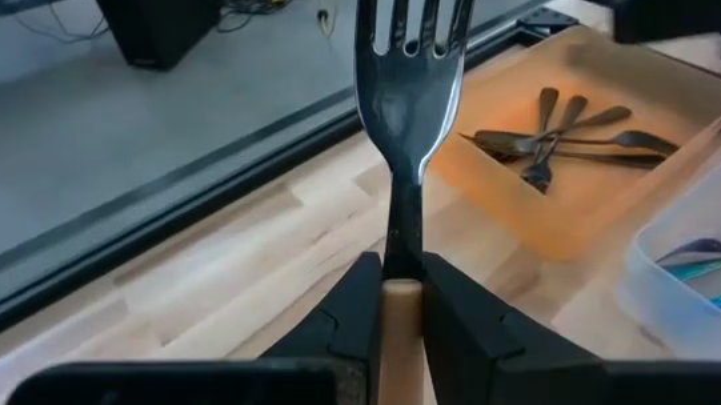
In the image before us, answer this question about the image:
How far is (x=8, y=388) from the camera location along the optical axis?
0.313 metres

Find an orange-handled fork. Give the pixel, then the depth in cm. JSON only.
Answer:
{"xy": [413, 99], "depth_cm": 10.2}

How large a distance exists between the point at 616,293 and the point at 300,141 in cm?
31.8

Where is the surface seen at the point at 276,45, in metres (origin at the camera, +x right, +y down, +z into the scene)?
(-0.466, -0.869, 2.376)

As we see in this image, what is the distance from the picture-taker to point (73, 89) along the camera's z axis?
2.198m

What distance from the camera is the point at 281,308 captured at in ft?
1.130

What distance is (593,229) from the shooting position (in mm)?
331

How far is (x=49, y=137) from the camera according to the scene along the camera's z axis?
1.938 m

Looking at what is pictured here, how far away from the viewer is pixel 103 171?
177.3cm

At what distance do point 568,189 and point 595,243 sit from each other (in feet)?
0.200

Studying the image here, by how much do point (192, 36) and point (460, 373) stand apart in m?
2.692

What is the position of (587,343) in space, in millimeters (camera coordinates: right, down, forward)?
(164, 102, 312)

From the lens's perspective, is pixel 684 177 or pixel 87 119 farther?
pixel 87 119

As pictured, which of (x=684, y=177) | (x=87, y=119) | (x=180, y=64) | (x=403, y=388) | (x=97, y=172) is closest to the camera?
(x=403, y=388)

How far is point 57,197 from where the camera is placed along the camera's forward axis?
66.15 inches

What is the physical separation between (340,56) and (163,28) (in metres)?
0.906

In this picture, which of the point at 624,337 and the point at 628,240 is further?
the point at 628,240

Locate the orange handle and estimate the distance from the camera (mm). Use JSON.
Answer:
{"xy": [396, 305], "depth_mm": 92}

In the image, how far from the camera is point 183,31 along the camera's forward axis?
7.593 ft
